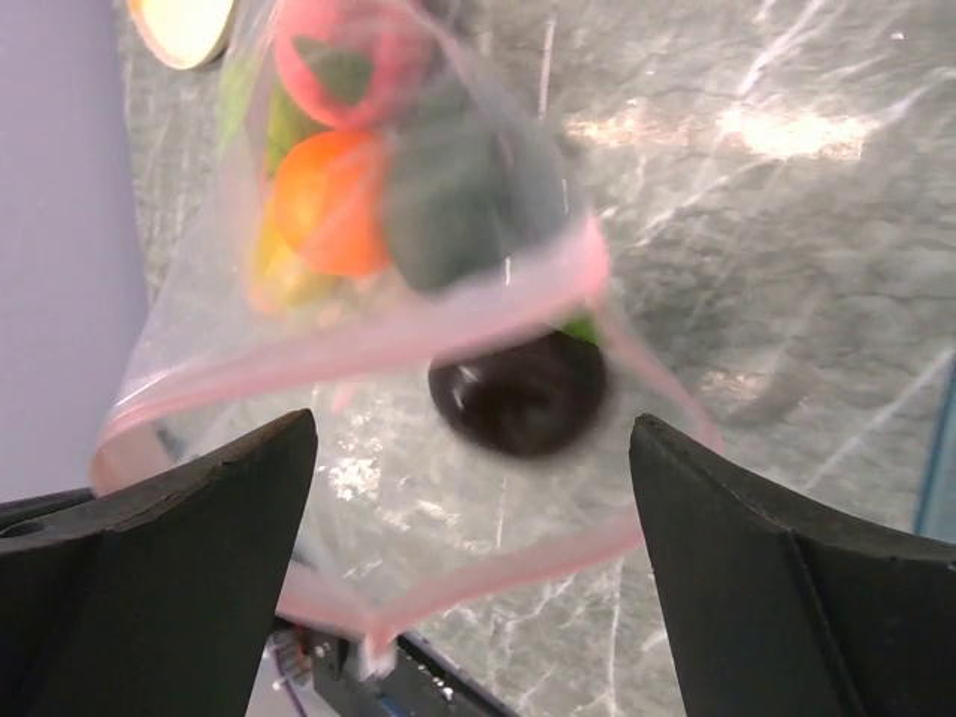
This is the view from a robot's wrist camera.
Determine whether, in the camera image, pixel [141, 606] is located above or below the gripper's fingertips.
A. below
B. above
A
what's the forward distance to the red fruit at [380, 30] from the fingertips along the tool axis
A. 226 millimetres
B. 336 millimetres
A
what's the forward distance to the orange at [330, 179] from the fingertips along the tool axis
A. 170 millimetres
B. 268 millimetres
A
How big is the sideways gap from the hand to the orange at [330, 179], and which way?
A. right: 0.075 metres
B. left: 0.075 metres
B
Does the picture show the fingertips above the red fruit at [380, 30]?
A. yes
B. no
B
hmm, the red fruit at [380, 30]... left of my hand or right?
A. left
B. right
A
